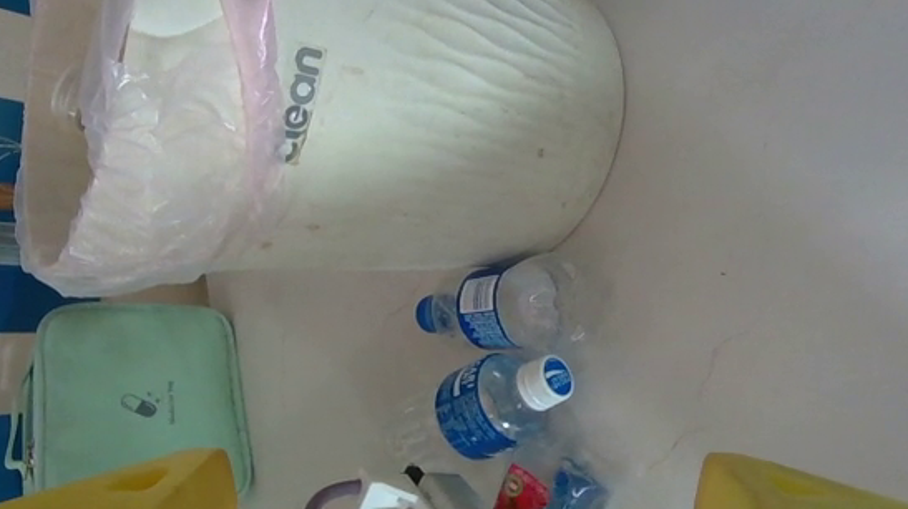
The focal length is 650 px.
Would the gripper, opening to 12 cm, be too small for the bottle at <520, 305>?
Nope
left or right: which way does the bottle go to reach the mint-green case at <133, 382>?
left
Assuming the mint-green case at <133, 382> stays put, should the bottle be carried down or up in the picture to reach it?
down
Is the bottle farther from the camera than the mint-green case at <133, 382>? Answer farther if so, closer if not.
closer
